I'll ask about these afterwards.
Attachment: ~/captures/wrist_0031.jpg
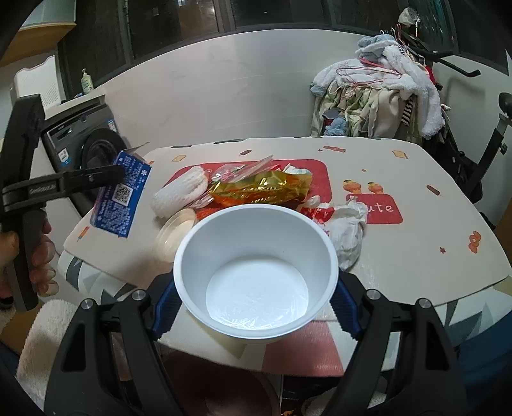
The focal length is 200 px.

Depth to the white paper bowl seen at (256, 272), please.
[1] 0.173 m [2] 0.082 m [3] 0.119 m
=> [3] 0.119 m
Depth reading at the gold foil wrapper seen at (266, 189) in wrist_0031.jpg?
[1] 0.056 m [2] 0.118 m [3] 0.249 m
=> [3] 0.249 m
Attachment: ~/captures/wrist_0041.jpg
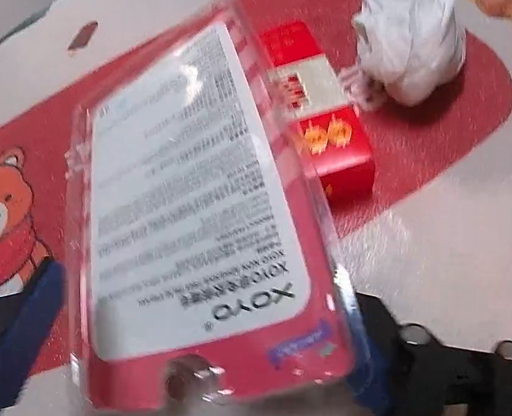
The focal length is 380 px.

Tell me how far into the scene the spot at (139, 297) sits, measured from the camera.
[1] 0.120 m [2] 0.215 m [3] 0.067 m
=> [1] 0.120 m
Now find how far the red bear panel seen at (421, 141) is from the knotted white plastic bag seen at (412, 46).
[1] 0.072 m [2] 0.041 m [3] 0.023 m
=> [2] 0.041 m
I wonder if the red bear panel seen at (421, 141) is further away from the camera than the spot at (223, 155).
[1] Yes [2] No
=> [1] Yes
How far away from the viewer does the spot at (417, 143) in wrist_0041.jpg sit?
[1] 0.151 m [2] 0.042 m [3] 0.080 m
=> [1] 0.151 m
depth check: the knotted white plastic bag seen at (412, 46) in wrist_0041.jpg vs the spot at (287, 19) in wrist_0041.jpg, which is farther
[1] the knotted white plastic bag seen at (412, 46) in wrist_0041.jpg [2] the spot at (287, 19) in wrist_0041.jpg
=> [2] the spot at (287, 19) in wrist_0041.jpg
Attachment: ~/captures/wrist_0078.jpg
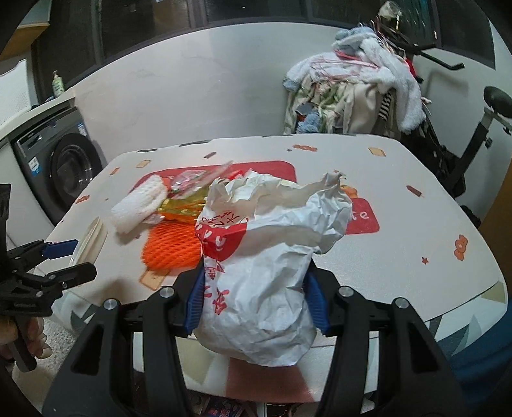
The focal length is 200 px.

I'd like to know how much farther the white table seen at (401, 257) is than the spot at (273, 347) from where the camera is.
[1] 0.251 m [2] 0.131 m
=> [2] 0.131 m
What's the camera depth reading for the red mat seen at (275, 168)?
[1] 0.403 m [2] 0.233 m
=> [1] 0.403 m
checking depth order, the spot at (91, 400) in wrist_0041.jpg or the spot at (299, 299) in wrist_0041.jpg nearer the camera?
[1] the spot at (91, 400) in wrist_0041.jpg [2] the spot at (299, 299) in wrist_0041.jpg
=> [2] the spot at (299, 299) in wrist_0041.jpg
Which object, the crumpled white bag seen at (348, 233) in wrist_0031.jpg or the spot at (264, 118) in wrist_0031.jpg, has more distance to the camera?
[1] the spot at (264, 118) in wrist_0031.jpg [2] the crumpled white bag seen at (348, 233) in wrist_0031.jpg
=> [1] the spot at (264, 118) in wrist_0031.jpg
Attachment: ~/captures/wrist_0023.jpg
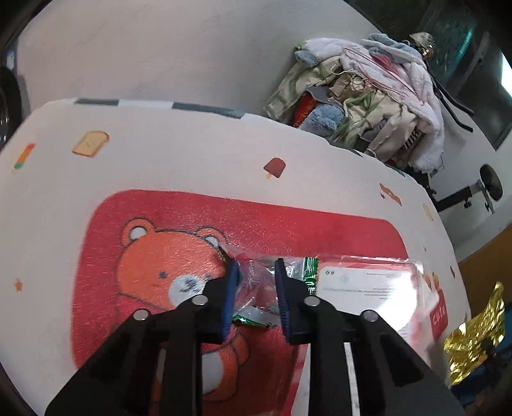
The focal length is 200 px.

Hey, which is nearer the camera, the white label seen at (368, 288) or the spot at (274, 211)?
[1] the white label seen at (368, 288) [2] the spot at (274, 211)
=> [1] the white label seen at (368, 288)
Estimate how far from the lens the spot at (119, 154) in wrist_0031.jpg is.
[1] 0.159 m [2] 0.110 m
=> [1] 0.159 m
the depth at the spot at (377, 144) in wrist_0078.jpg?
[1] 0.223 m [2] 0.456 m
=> [2] 0.456 m
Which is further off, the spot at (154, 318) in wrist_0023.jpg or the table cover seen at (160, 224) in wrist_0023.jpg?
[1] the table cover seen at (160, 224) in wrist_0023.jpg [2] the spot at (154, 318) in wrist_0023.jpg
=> [1] the table cover seen at (160, 224) in wrist_0023.jpg
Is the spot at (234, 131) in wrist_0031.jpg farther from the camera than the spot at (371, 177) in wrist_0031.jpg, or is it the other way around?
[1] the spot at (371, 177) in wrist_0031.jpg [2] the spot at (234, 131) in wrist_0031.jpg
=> [2] the spot at (234, 131) in wrist_0031.jpg
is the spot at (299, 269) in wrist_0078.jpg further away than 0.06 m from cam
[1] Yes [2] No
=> [1] Yes
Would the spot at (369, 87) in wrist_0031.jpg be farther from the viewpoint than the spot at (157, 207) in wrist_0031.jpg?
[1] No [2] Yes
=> [2] Yes
